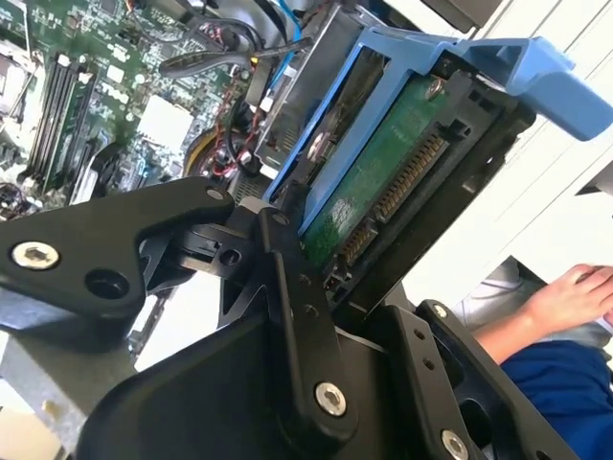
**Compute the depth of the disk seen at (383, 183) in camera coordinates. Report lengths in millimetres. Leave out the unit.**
103

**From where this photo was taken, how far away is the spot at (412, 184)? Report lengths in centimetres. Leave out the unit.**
9.6

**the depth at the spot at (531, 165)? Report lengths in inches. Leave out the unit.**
17.0

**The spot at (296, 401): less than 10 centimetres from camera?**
Yes

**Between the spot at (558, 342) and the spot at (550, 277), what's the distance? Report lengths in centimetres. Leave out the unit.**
18.5

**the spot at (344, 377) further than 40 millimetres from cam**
Yes

